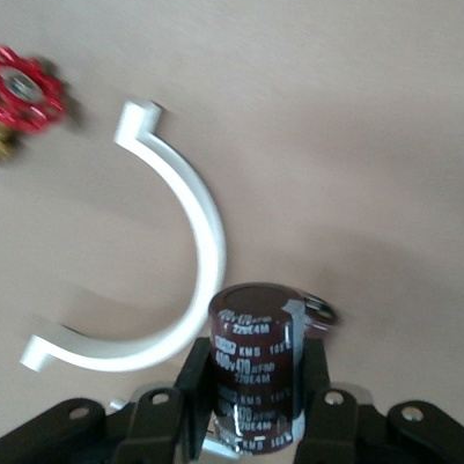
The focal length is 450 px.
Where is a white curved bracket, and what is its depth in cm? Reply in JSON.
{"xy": [59, 343], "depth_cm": 30.3}
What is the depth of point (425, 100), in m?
0.25
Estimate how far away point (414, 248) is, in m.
0.28
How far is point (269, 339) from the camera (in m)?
0.13
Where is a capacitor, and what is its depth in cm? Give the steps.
Position in the image: (257, 319)
Edge pixels: (256, 282), (264, 452)
Span in the image = sqrt((264 - 256)^2 + (452 - 282)^2) = 170 px
Physical span ≈ 5.2 cm
Depth = focal length * physical span / span in the image = 450 * 5.2 / 170 = 13.8 cm
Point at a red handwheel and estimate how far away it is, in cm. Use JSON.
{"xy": [8, 83], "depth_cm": 24.1}
